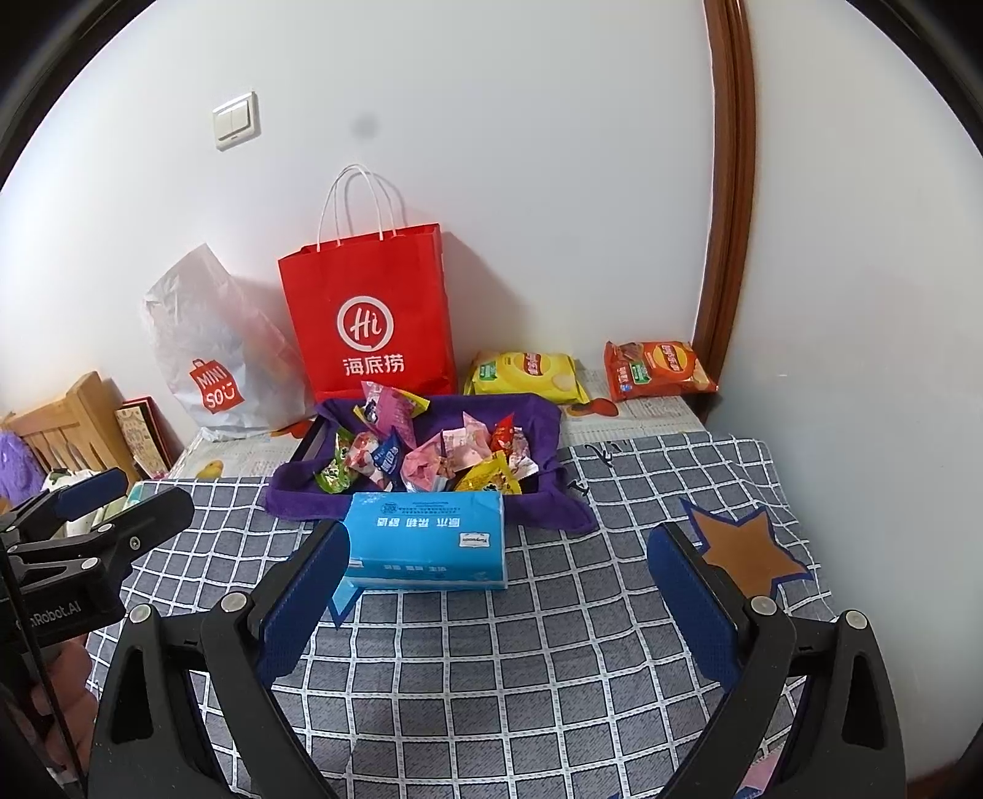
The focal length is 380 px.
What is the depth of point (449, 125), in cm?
41.8
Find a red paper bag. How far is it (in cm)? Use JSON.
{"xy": [367, 300], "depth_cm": 47.6}
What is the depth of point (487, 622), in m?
0.306
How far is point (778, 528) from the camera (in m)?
0.354
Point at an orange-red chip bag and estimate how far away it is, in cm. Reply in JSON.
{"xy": [650, 367], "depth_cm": 59.4}
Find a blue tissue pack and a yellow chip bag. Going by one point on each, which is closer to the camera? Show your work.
Blue tissue pack: at (442, 539), depth ≈ 31.7 cm
Yellow chip bag: at (507, 373), depth ≈ 58.2 cm
Comparison: 31.7 < 58.2
Answer: blue tissue pack
